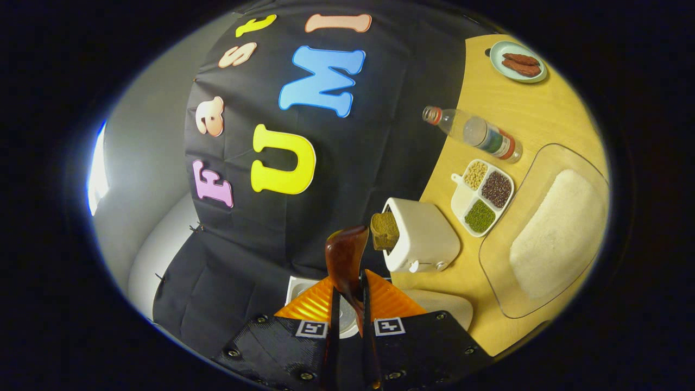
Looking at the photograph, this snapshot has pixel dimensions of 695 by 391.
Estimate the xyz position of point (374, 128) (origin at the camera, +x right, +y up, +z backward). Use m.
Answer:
(0.099, 0.301, -0.611)

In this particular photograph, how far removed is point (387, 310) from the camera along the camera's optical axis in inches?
2.98

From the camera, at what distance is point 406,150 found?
643mm

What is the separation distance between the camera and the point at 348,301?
10.3 centimetres

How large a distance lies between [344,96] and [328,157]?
0.288 m

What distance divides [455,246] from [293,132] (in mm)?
717

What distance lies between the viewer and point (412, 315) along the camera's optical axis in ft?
0.223

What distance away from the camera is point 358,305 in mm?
103

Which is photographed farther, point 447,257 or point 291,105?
point 291,105

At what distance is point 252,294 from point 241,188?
822 mm

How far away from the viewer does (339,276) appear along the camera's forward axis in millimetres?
96

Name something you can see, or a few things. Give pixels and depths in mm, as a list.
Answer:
- spoon (345, 260): 93 mm

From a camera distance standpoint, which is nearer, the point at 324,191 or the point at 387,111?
the point at 387,111

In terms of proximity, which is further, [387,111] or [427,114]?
[387,111]

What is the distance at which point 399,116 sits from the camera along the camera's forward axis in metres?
0.571

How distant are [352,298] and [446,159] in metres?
0.578

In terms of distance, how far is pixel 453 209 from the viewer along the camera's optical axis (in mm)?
427

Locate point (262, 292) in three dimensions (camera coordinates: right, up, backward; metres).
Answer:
(-0.593, -0.743, -0.929)
